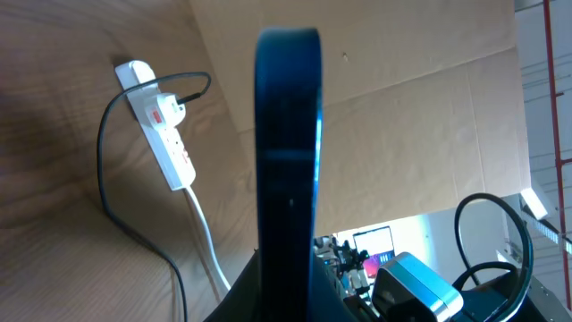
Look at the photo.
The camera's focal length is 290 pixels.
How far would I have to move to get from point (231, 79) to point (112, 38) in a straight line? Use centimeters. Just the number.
44.0
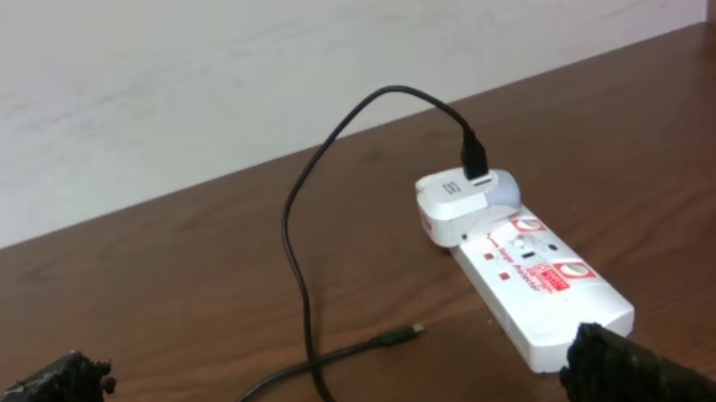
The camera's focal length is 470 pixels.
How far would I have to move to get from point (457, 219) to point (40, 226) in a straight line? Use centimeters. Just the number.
54.9
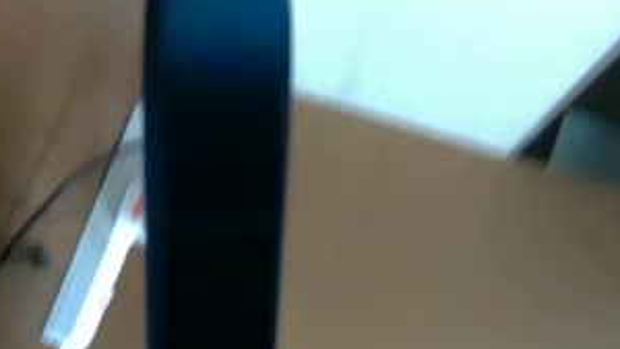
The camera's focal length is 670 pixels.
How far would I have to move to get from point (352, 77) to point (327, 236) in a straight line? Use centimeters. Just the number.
21.9
